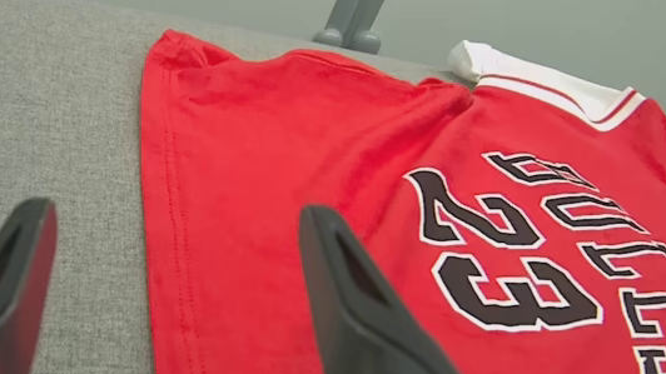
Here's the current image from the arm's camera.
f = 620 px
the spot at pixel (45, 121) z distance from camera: 262 mm
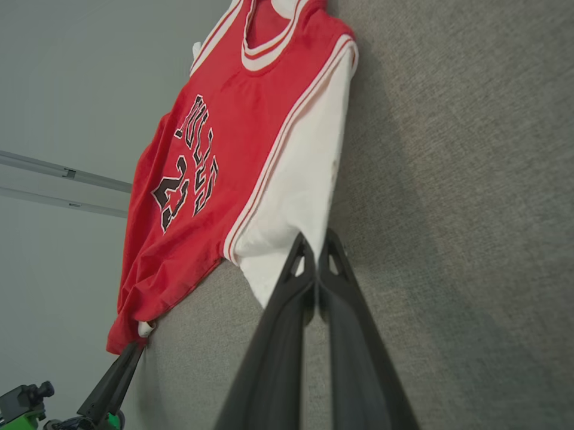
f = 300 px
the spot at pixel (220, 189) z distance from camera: 243 mm
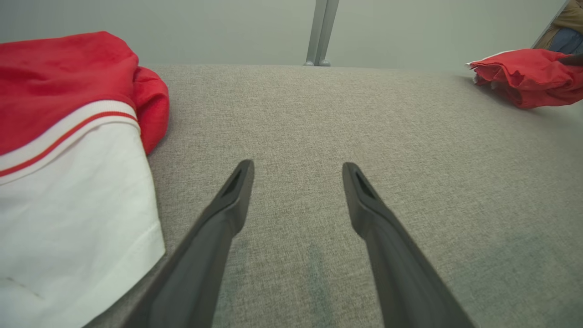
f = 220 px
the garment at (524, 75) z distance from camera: 318 mm
